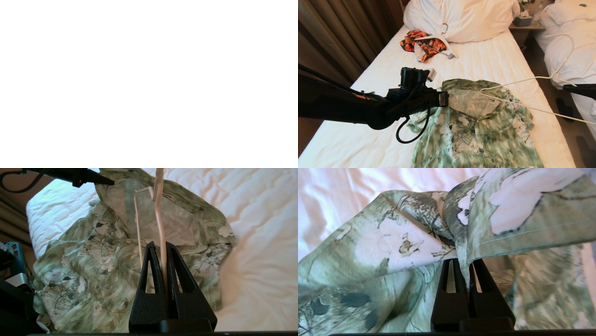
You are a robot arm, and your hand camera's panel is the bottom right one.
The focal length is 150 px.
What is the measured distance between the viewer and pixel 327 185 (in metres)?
0.213

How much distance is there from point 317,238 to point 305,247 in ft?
0.055

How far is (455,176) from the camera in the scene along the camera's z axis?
288mm

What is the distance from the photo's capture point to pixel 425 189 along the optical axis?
10.51 inches

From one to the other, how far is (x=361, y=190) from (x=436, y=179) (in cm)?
12.7

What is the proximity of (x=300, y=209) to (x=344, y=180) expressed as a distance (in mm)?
70

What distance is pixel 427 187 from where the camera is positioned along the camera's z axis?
0.883 ft

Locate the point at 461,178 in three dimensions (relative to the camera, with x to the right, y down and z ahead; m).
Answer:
(0.028, -0.147, 0.292)

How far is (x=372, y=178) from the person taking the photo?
23.9cm

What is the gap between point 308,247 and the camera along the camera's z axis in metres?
0.197

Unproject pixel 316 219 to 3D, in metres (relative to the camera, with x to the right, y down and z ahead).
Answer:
(-0.179, -0.048, 0.203)

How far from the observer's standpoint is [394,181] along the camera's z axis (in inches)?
9.90

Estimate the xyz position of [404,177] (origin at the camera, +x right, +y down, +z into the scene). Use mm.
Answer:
(-74, -131, 258)

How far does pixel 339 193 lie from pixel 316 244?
8.1 cm

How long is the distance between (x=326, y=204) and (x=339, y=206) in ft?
0.049

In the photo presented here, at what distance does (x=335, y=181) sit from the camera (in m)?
0.219

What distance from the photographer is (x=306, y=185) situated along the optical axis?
0.204 metres
